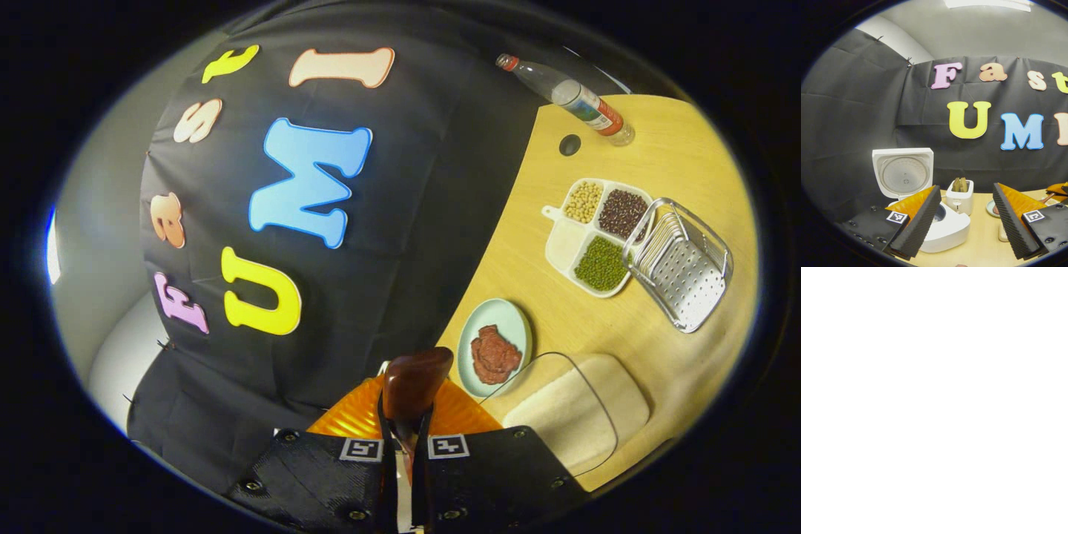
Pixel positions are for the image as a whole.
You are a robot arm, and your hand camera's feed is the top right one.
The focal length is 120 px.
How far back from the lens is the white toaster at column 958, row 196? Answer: around 48.8 cm
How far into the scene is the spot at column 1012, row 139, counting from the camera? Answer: around 74.9 cm
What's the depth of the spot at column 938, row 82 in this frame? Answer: around 104.0 cm
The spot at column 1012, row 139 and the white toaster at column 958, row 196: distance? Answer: around 62.7 cm
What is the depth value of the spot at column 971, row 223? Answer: around 41.2 cm
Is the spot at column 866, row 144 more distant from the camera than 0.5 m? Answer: yes
